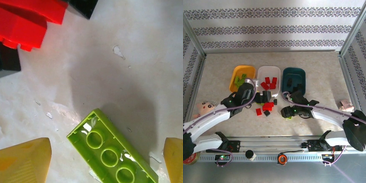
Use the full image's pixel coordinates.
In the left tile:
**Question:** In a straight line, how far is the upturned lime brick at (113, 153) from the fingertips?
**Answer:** 3.2 cm.

